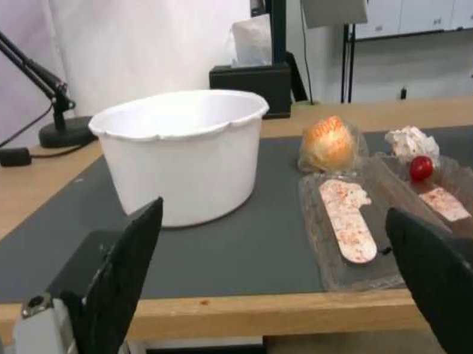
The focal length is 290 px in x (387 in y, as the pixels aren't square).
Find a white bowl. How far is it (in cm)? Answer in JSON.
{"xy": [182, 150], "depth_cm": 30.5}
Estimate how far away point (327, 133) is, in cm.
43.8
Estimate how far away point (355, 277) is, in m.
0.27
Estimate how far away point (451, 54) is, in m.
2.81
